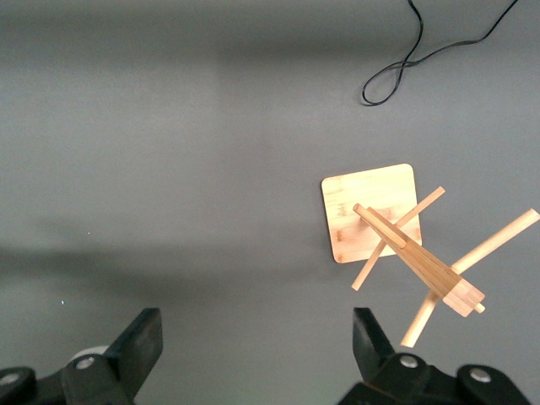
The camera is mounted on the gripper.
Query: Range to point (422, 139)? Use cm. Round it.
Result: Around 57 centimetres.
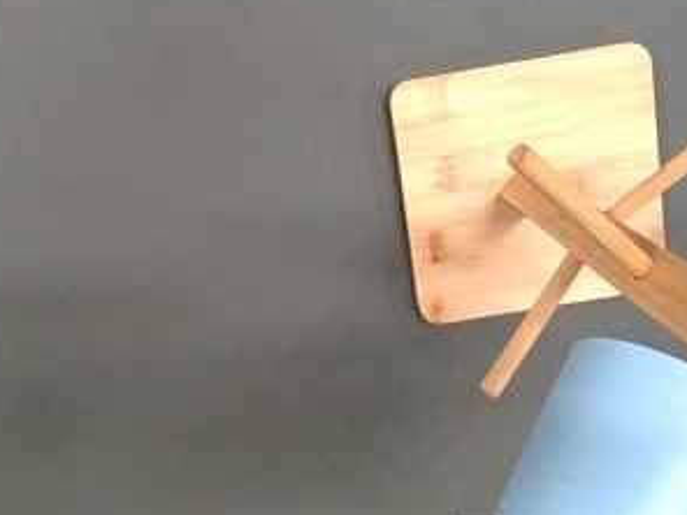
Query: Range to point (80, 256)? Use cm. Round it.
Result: Around 58 centimetres.
